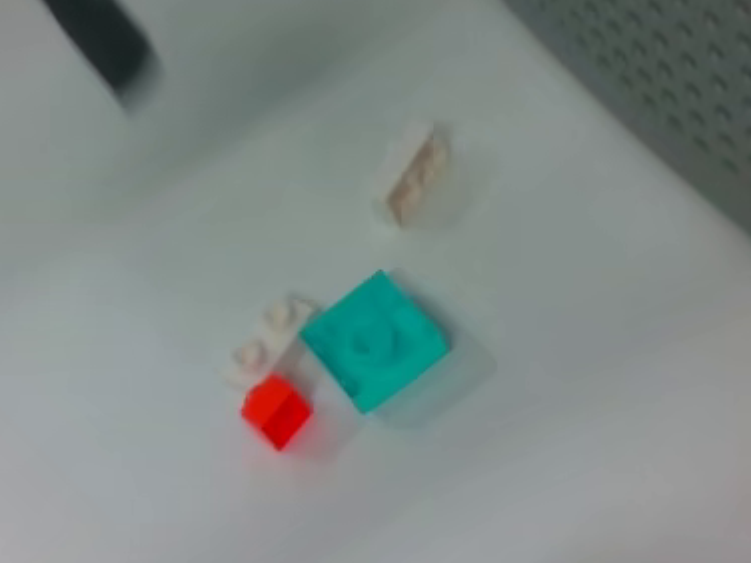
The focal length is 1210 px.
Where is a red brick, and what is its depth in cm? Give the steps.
Position in the image: (276, 412)
Edge pixels: (254, 386), (299, 431)
Size in pixels = √((299 − 254)² + (431 − 386)²) = 64 px
Real size ≈ 1.9 cm
Distance = focal length × real size ÷ size in pixels = 1210 × 1.9 ÷ 64 = 35.9 cm
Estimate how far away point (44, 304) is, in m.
0.421
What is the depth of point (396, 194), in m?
0.373
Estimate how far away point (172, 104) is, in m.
0.455
